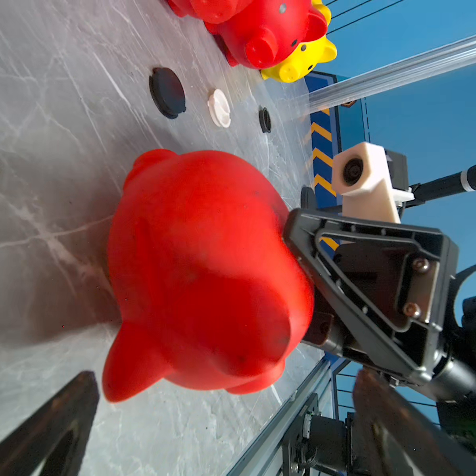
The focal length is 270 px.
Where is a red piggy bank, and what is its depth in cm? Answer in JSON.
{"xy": [214, 290], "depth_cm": 10.4}
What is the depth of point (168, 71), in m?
0.206
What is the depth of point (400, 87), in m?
0.756
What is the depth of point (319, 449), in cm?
40.6
